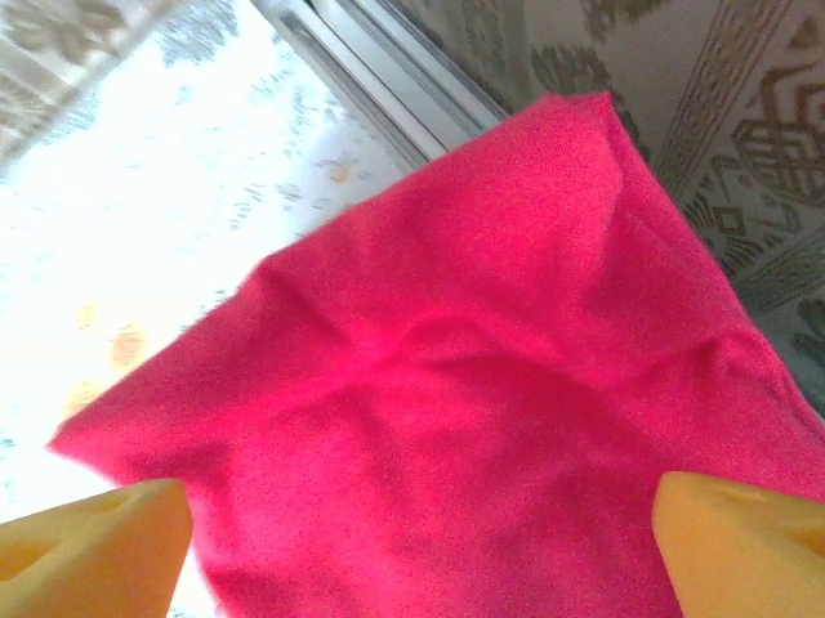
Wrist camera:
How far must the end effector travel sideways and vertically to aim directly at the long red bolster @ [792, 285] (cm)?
No long red bolster in this image

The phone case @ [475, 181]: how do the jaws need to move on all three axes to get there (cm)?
Not in view

